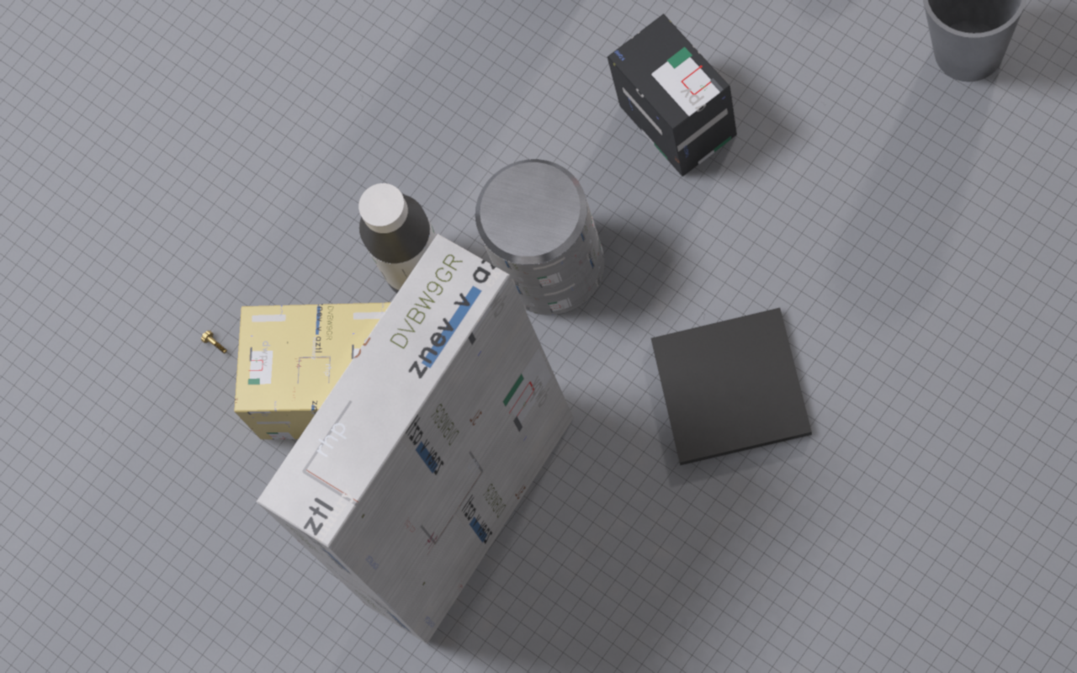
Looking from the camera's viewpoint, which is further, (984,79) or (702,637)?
(984,79)

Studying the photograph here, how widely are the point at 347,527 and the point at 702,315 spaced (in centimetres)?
39.1

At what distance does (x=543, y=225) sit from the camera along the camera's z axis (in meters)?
1.44

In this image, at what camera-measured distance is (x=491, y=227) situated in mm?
1444

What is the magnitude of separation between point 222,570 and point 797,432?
40.1 cm

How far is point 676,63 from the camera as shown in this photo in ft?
4.90

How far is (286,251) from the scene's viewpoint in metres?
1.58

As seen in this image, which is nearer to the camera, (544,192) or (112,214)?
(544,192)

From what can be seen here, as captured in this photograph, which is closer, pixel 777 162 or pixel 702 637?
pixel 702 637

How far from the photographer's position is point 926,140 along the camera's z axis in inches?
60.55

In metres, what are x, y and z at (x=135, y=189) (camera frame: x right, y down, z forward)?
(-0.293, -0.107, 1.613)

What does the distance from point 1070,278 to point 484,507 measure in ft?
1.40

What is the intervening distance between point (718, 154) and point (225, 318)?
36.8 cm

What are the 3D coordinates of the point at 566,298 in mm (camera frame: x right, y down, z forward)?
(19, -26, 1506)

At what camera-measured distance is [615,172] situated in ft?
5.13

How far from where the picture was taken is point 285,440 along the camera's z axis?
5.036ft

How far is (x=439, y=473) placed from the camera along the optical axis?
1.31 meters

